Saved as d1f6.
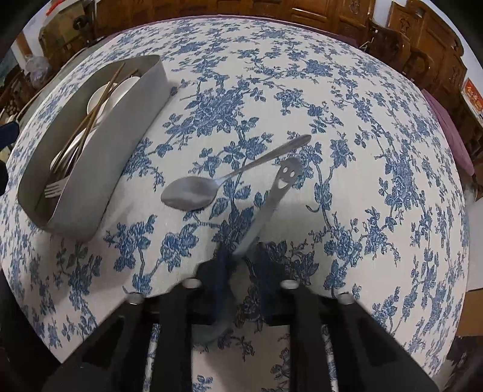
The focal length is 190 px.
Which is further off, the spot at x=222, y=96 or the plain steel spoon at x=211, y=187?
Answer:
spot at x=222, y=96
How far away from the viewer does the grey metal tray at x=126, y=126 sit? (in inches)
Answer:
5.3
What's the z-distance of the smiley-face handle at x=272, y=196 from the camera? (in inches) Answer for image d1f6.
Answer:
5.6
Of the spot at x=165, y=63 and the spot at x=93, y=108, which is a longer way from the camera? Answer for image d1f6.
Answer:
spot at x=165, y=63
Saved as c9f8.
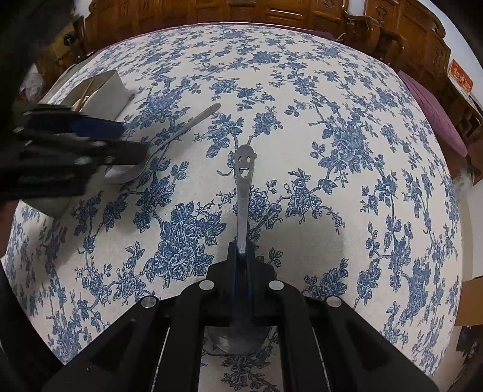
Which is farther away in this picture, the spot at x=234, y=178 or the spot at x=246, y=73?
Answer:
spot at x=246, y=73
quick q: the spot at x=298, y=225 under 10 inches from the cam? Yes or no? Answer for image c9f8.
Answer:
yes
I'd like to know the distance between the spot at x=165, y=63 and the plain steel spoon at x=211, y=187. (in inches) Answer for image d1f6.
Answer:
9.8
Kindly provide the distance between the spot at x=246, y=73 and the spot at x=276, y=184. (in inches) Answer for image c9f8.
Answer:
7.2
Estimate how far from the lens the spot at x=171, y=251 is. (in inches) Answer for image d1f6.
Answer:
5.0
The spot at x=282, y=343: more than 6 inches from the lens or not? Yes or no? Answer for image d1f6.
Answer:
no
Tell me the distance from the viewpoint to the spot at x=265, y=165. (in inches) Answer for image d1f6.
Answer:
6.0
